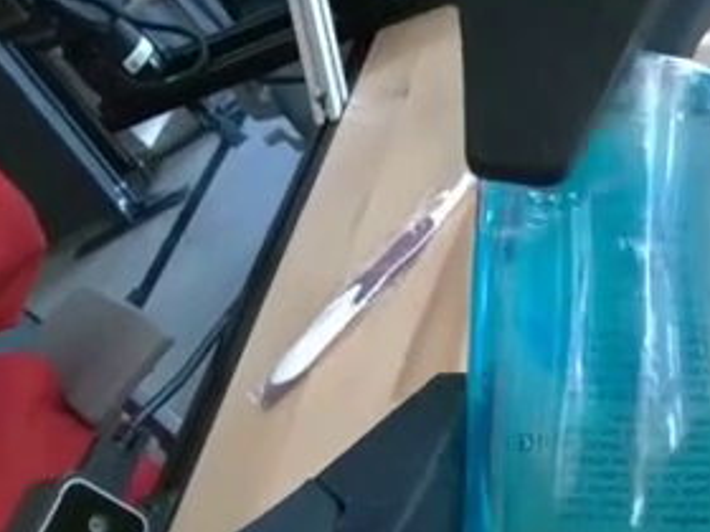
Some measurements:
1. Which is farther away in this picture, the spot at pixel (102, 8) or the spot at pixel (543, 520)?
the spot at pixel (102, 8)
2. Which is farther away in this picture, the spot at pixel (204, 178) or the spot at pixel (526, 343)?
the spot at pixel (204, 178)
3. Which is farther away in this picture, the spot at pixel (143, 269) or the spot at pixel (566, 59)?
the spot at pixel (143, 269)
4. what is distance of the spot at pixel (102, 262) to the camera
105.7 inches
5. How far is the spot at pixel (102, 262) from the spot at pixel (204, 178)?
15.4 inches
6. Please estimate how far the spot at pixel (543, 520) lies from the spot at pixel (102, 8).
26.4 inches
